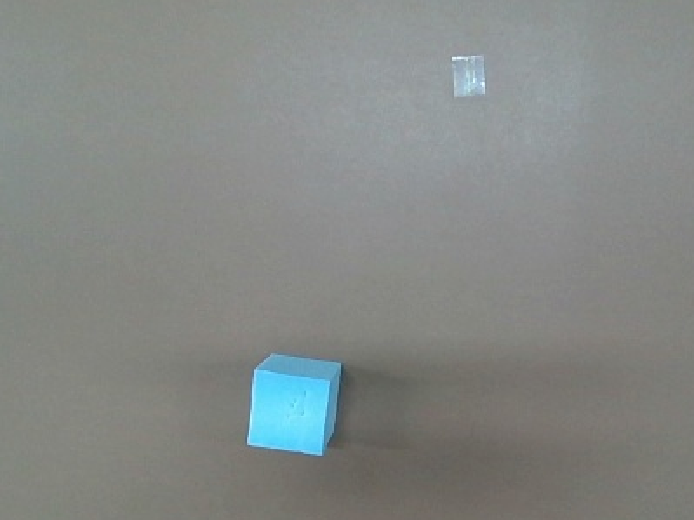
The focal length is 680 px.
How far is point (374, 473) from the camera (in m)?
0.577
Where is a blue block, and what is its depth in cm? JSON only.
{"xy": [293, 413], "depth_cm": 51.0}
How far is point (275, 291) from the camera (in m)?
0.553
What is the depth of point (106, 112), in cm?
53.3
